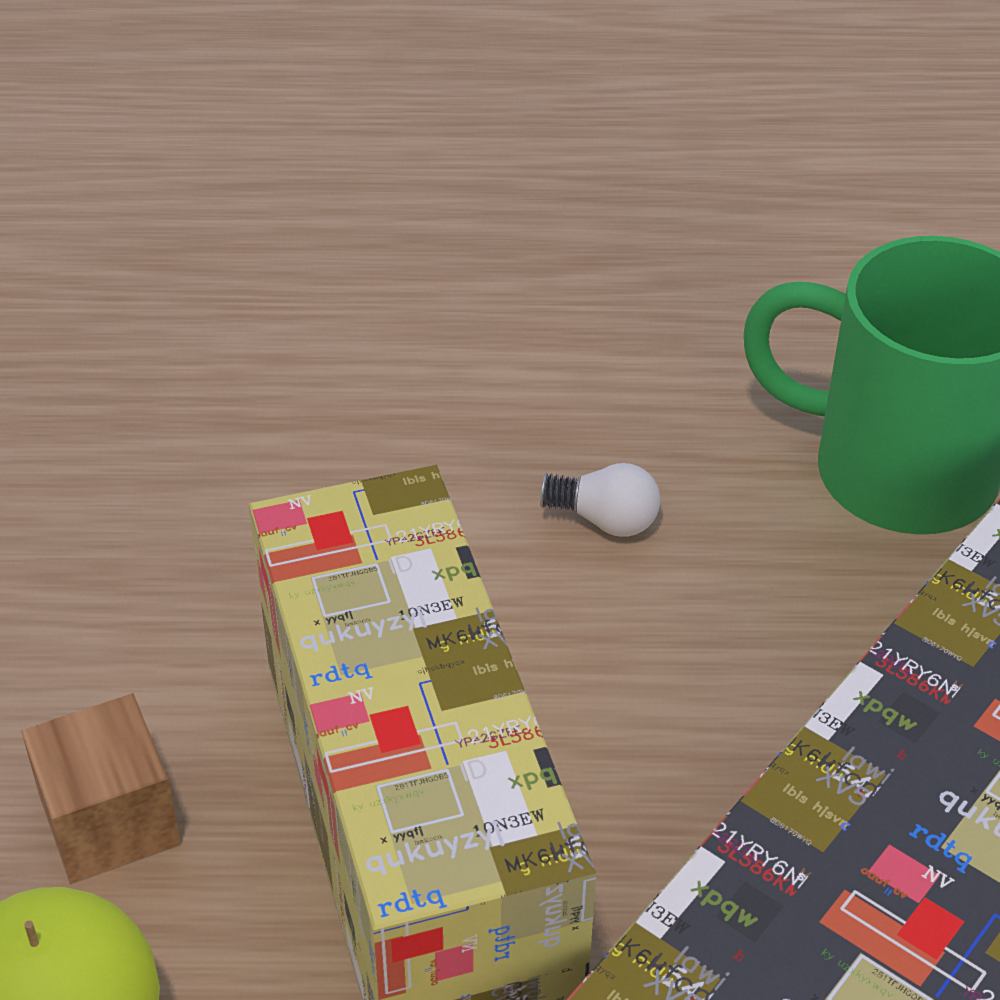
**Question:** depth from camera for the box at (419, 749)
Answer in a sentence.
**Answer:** I'd estimate 22.6 inches.

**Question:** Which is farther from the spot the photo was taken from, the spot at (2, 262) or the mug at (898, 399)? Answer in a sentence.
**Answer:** The spot at (2, 262) is further.

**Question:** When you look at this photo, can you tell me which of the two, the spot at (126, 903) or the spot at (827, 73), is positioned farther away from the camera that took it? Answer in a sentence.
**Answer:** The spot at (827, 73) is the more distant one.

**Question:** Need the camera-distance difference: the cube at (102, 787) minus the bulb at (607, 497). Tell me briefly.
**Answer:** About -4.3 inches.

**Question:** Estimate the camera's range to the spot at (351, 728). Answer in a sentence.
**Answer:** It's about 22.8 inches away.

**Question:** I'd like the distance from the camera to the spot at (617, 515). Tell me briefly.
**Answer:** About 28.9 inches from the camera.

